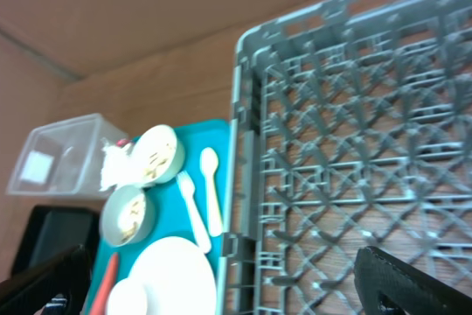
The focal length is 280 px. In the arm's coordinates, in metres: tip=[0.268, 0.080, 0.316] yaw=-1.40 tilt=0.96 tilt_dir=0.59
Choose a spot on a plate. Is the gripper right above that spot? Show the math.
Plate: pixel (170, 269)
Where the gripper would land: (348, 276)
Error right in the picture ≈ -0.286 m
Error up in the picture ≈ 0.011 m
Picture right, in the arm's axes = (cos(yaw), sin(yaw)) = (cos(-1.40), sin(-1.40)) = (0.170, -0.985)
Picture up, in the arm's axes = (-sin(yaw), cos(yaw)) = (0.985, 0.170)
Move = error right * picture right + error up * picture up = -0.286 * (0.170, -0.985) + 0.011 * (0.985, 0.170) = (-0.038, 0.284) m
Goal = tip + move = (0.268, 0.080) + (-0.038, 0.284) = (0.230, 0.364) m
Length of the move = sqrt((-0.038)^2 + 0.284^2) = 0.287 m
Lined up (within 0.02 m)? 0.287 >= 0.02, so no
